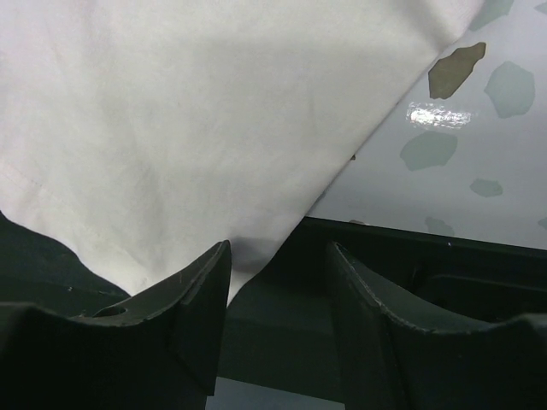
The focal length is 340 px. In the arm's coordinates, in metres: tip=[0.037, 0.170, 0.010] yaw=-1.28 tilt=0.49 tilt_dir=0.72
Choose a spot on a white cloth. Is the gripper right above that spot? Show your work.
White cloth: pixel (172, 127)
Spot straight below the gripper: (278, 247)
Error right in the image ≈ -0.045 m
Error up in the image ≈ 0.052 m
Image right, in the arm's axes = (cos(yaw), sin(yaw)) = (cos(-1.28), sin(-1.28)) = (0.287, -0.958)
Image up, in the arm's axes = (-sin(yaw), cos(yaw)) = (0.958, 0.287)
Move = error right × image right + error up × image up = -0.045 × (0.287, -0.958) + 0.052 × (0.958, 0.287) = (0.037, 0.058) m
Target = tip + move = (0.037, 0.170) + (0.037, 0.058) = (0.074, 0.228) m
Distance to move = √(0.037² + 0.058²) = 0.069 m
Lined up (within 0.02 m)? 0.069 ≥ 0.02, so no
